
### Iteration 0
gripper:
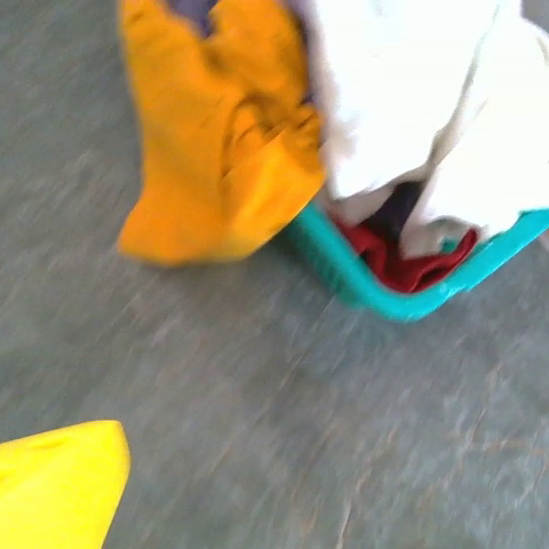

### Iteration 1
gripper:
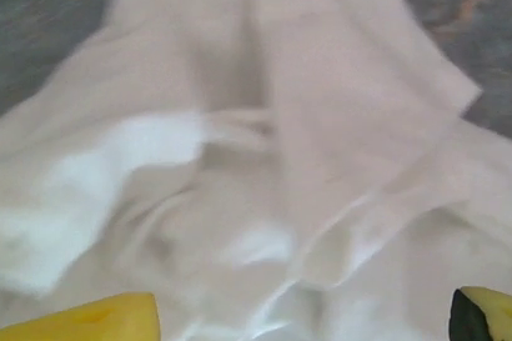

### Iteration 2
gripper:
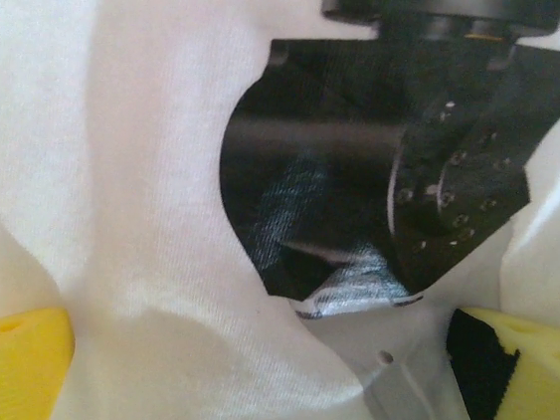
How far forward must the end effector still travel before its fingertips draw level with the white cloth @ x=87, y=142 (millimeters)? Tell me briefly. 13 mm forward.
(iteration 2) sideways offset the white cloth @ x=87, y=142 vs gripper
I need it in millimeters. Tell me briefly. Best guess: 38 mm to the left.
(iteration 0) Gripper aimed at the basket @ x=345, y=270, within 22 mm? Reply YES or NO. NO
